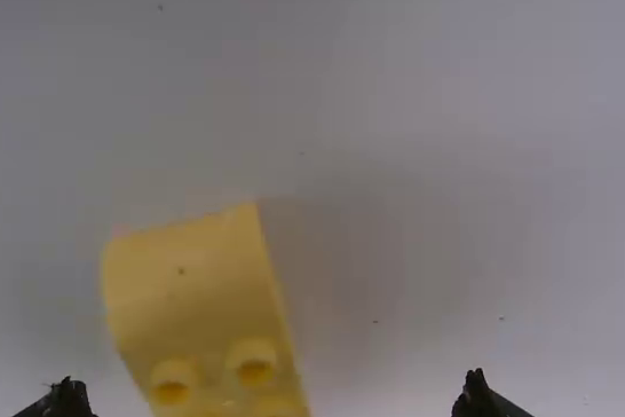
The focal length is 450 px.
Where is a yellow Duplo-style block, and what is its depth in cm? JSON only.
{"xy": [196, 299], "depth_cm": 8.2}
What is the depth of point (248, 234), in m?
0.085
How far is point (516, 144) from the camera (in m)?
0.093
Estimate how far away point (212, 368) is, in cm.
8.7
